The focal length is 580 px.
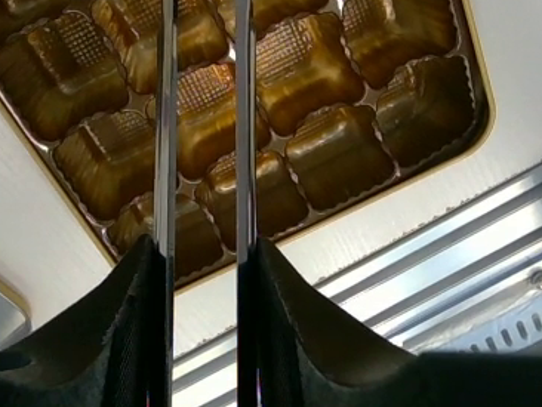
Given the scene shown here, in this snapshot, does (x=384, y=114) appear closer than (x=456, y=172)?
Yes

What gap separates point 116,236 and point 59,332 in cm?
17.2

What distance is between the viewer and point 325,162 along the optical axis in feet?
0.880

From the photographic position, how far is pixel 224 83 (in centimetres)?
25.2

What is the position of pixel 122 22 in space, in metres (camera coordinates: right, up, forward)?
(-0.060, 0.072, 0.226)

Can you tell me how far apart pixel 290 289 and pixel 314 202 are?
160 mm

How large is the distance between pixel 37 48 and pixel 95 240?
83 mm

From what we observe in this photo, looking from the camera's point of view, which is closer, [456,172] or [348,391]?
[348,391]

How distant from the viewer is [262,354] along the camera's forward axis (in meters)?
0.105

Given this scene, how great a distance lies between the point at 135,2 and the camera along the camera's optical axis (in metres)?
0.225

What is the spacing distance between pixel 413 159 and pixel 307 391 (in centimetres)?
21.9

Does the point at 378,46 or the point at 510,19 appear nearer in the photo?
the point at 378,46

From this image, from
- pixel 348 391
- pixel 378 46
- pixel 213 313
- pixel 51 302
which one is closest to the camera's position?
pixel 348 391

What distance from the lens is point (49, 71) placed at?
22.2 cm

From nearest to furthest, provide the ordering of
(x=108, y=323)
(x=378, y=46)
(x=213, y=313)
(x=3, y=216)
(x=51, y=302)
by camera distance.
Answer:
1. (x=108, y=323)
2. (x=378, y=46)
3. (x=3, y=216)
4. (x=51, y=302)
5. (x=213, y=313)

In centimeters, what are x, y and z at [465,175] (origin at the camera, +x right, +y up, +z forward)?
(10.9, 1.6, 33.8)

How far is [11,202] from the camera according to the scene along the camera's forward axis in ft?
0.951

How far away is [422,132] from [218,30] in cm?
10.5

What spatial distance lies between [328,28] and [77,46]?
0.102 metres

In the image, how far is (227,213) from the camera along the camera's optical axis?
268 mm

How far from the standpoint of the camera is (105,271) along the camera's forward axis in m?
0.321

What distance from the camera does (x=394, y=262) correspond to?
14.09 inches

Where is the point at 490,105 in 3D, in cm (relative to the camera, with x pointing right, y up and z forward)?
(9.3, 4.2, 25.5)
